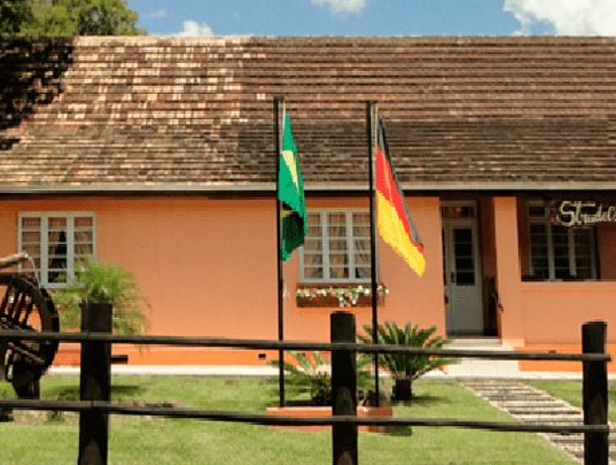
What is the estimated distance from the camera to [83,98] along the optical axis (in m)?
14.9

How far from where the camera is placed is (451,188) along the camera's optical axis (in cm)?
1285

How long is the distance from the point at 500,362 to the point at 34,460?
352 inches

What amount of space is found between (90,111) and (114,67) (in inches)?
62.0

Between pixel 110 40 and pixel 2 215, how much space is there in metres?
5.23

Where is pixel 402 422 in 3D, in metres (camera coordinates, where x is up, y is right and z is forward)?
(-1.34, 0.67, 5.25)

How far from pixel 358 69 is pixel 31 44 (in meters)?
7.27

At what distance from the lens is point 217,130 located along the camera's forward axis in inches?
559

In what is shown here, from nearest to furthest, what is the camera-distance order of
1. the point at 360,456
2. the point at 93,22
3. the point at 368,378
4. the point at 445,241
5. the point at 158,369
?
the point at 360,456
the point at 368,378
the point at 158,369
the point at 445,241
the point at 93,22

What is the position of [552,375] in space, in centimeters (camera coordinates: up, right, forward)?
(-238, 408, 1239)

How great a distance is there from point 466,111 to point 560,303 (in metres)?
4.38

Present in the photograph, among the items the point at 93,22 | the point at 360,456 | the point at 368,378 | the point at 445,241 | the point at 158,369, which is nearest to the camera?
the point at 360,456

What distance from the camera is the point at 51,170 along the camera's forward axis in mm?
12944

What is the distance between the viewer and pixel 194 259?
13151mm

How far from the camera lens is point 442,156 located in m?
13.6

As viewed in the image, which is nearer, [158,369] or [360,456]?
[360,456]

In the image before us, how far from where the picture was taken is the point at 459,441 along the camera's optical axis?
708 cm

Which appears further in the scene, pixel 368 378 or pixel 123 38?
pixel 123 38

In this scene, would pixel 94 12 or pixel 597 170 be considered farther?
pixel 94 12

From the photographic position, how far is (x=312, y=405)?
8207mm

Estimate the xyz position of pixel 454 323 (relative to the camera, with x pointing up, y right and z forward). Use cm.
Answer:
(-184, 298, 1502)

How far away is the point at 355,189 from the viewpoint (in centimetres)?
1281

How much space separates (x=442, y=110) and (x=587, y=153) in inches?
117
